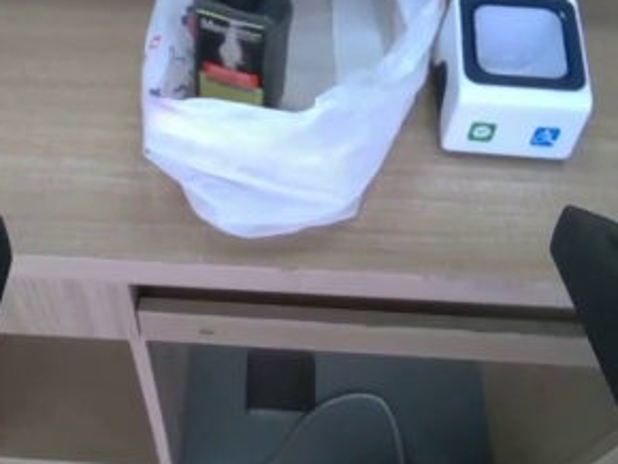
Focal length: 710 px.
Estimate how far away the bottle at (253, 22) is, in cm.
49.2
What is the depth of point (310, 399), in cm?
117.1
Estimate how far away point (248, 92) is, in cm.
52.2
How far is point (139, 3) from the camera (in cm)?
63.2
